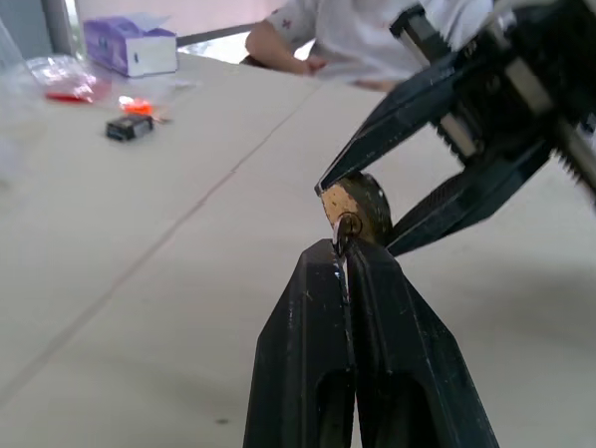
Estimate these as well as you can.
Operator: Let me know the depth of the key @ 347,226. Use inches. Roughly is fine.
Robot: 4 in
Operator: the depth at the spot at pixel 336,51?
1: 36 in
2: 104 in
3: 61 in
4: 21 in
Robot: 1: 36 in
Operator: Compute the norm of the vector from the spot at pixel 376,258 to the key @ 347,226. Use inches. Roughly is fine.
Robot: 1 in
Operator: If I'm looking through this camera, how far away is the spot at pixel 580,7?
1: 9 in
2: 4 in
Robot: 2: 4 in
Operator: Depth to the spot at pixel 354,24, please.
1: 18 in
2: 35 in
Robot: 2: 35 in
Operator: camera to the spot at pixel 376,258 distance pls
Use inches. Roughly is fine.
Robot: 3 in
Operator: Roughly how far is the spot at pixel 336,51 from the spot at pixel 354,24 in the actual scene?
1: 4 in
2: 1 in
3: 3 in
4: 2 in
Robot: 3: 3 in
Operator: From this vantage point, how far off is the spot at pixel 395,280?
1: 5 in
2: 8 in
3: 2 in
4: 3 in
Robot: 4: 3 in
